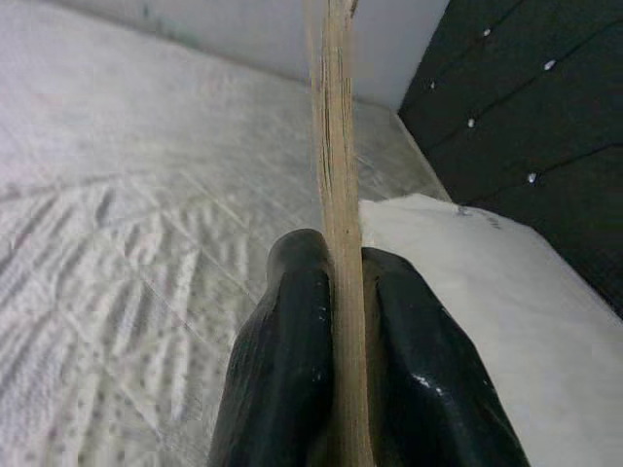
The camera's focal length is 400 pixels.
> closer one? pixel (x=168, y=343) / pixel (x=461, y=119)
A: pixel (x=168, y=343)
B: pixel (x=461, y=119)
A: pixel (x=168, y=343)
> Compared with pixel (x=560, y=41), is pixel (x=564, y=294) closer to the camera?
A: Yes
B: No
A: Yes
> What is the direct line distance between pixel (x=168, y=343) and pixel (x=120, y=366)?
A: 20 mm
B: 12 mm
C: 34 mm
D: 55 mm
D: 55 mm
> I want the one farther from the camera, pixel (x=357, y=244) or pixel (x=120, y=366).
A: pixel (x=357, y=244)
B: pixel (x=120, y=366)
B: pixel (x=120, y=366)
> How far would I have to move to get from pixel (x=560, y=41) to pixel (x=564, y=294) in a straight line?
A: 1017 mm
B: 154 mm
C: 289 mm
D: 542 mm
D: 542 mm
